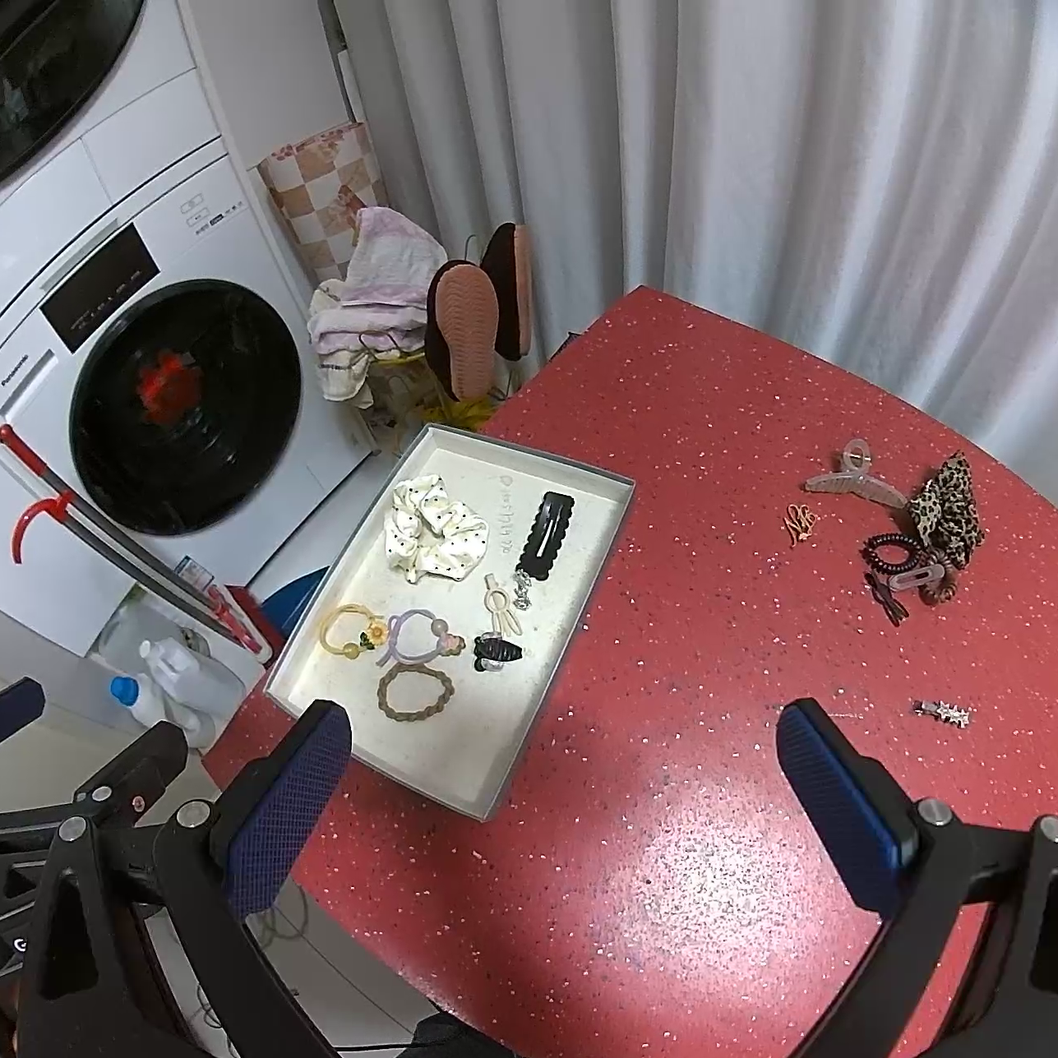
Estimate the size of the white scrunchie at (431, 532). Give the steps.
Actual size ≈ 8.5 cm
Edge pixels: (434, 475), (438, 574)
Apparent size = √((438 − 434)² + (574 − 475)²) = 99 px
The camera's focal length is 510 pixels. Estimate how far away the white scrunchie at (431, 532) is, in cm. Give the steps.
Depth = focal length × actual size / apparent size = 510 × 8.5 / 99 = 43.8 cm
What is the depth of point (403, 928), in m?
0.295
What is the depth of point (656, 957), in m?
0.276
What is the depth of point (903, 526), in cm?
42.0
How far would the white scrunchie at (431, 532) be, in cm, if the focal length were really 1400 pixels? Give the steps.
Depth = focal length × actual size / apparent size = 1400 × 8.5 / 99 = 120.2 cm
